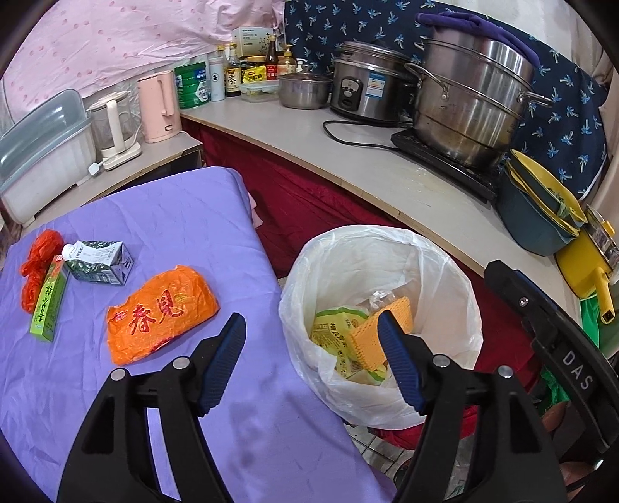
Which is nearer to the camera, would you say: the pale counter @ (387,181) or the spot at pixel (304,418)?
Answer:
The spot at pixel (304,418)
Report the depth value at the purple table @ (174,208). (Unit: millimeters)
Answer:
360 millimeters
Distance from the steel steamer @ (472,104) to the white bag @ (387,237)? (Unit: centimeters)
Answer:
34.1 centimeters
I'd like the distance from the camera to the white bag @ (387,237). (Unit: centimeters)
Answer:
33.4 centimeters
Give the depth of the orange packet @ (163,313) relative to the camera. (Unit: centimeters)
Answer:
20.8 centimeters
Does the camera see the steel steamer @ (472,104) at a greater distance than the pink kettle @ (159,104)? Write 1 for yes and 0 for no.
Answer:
0
